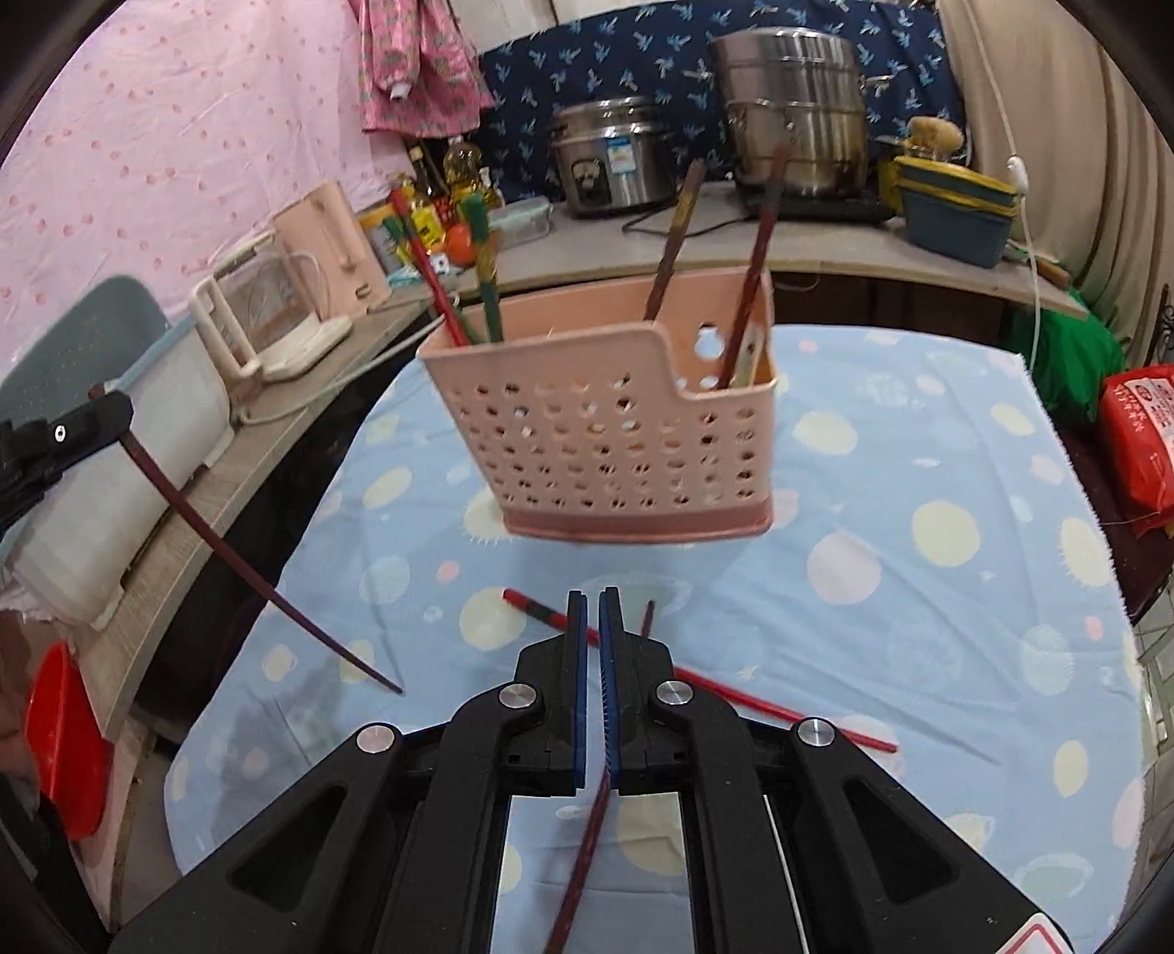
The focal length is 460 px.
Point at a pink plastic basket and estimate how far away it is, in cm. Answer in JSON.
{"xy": [602, 434], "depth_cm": 23.4}
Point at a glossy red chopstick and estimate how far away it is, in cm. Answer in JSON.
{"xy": [771, 709], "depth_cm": 19.4}
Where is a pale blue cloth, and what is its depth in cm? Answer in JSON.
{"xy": [918, 624], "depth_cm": 19.6}
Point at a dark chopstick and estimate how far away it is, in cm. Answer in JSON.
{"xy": [584, 859], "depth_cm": 16.2}
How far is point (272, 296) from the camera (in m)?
0.498
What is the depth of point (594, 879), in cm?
15.4
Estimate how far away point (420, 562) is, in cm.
32.3
